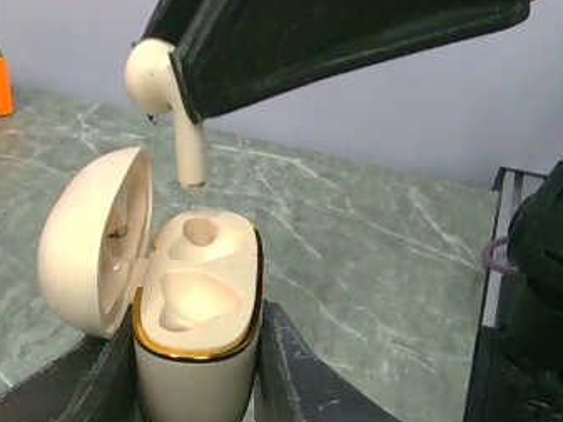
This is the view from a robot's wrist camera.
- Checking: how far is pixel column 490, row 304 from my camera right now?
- 542 mm
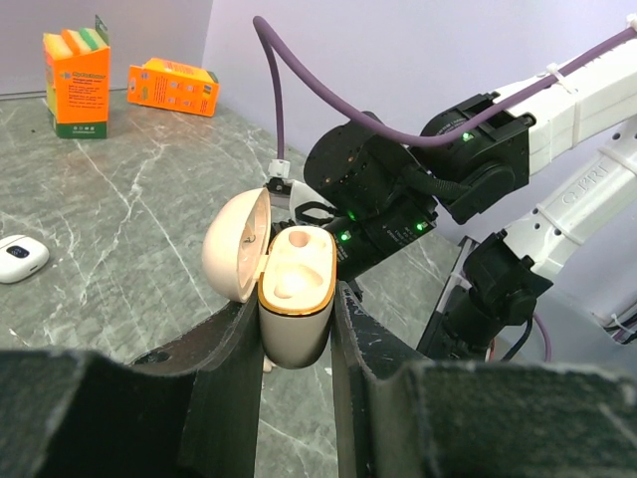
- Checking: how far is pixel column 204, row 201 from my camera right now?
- 572 mm
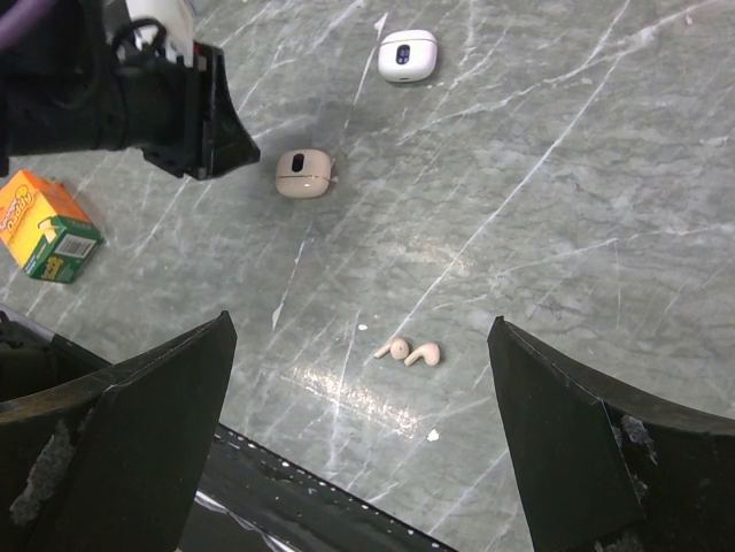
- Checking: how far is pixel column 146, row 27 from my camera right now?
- 304 mm
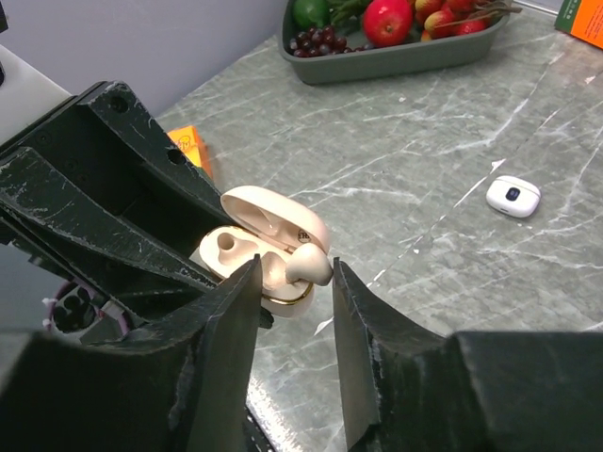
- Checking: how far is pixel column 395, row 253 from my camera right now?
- 440 mm
